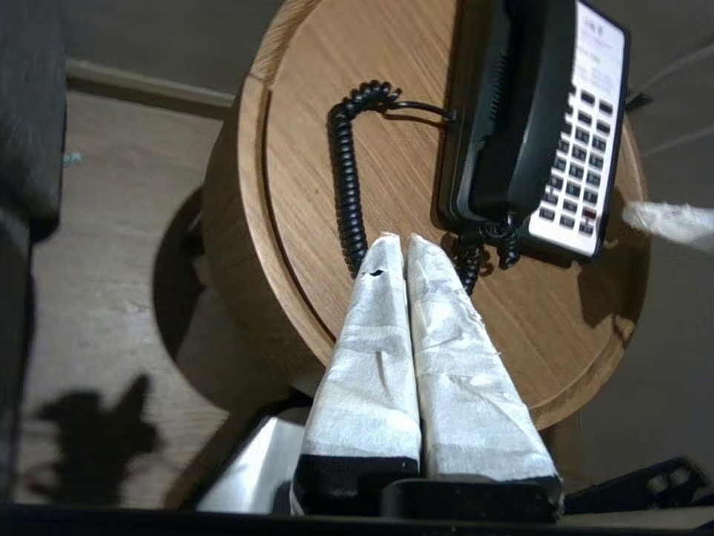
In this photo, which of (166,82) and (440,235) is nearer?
(440,235)

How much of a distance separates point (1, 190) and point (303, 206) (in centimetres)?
34.9

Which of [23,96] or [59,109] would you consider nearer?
[23,96]

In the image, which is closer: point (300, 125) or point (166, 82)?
point (300, 125)

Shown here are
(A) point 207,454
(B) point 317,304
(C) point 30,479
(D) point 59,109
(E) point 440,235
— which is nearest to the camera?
(B) point 317,304

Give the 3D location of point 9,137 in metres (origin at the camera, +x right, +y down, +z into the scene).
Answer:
(-0.277, -0.104, 0.387)

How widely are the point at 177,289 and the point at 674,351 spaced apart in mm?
994

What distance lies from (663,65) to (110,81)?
2.943 feet

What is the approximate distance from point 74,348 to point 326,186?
65.9 centimetres

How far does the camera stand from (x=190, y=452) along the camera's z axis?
0.851 m

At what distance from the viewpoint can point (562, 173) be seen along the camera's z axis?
39.2cm

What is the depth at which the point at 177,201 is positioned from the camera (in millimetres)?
891

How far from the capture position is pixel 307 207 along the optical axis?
33.2 cm

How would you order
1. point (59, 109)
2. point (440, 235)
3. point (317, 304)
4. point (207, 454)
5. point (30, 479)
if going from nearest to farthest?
1. point (317, 304)
2. point (440, 235)
3. point (59, 109)
4. point (30, 479)
5. point (207, 454)

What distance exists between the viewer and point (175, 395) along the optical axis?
0.852 m

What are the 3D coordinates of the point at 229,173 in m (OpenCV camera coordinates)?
(-0.085, -0.064, 0.326)

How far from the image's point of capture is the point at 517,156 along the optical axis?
332mm

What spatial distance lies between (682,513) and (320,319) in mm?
515

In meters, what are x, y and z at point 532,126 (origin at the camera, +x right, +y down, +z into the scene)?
(0.123, -0.098, 0.335)

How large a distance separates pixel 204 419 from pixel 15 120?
24.21 inches

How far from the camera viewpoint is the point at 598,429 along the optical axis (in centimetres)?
113.3

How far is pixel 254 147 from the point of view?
1.044 ft

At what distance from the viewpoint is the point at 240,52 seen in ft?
2.533
